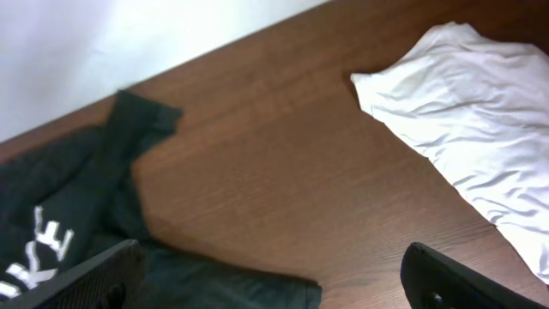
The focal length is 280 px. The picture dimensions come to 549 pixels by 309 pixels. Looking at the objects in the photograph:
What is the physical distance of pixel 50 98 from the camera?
43.5 cm

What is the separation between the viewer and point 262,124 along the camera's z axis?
1.454ft

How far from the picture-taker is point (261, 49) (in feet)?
1.525

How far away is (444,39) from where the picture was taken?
0.427 m

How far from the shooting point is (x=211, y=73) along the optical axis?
1.529 feet

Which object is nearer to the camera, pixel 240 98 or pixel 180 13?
pixel 180 13

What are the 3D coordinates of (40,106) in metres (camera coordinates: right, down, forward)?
(-0.373, -0.075, 0.444)

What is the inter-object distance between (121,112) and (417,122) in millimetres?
474

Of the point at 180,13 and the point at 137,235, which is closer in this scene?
the point at 180,13

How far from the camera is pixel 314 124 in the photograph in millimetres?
435

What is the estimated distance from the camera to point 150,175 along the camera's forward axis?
448mm

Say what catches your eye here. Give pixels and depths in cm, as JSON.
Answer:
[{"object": "white cloth", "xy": [462, 103], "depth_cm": 41.1}, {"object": "shirt", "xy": [76, 207], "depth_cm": 44.4}]

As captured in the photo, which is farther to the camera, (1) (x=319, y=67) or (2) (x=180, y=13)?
(1) (x=319, y=67)

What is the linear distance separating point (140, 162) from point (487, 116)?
1.761 ft

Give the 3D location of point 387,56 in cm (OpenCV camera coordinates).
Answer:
(18.4, -15.5, 44.2)

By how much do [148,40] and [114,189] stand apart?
0.781 ft

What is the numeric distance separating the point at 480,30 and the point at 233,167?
17.52 inches

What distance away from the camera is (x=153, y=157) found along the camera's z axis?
0.452 meters
